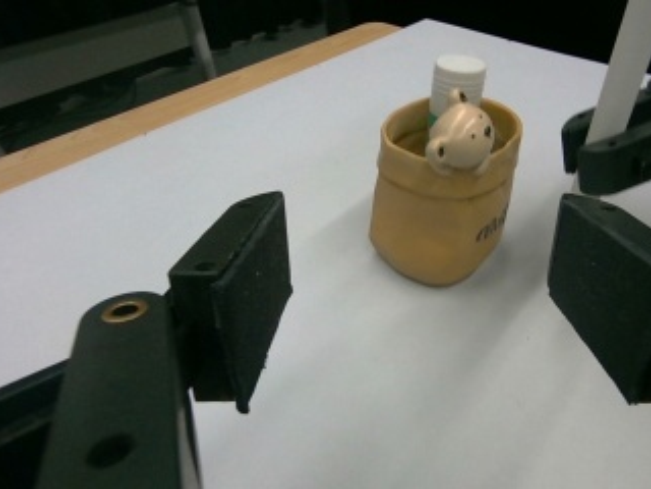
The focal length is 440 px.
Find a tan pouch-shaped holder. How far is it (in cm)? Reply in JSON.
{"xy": [438, 214], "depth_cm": 21.8}
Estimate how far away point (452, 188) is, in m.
0.206
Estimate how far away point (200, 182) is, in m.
0.325
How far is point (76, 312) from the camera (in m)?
0.238
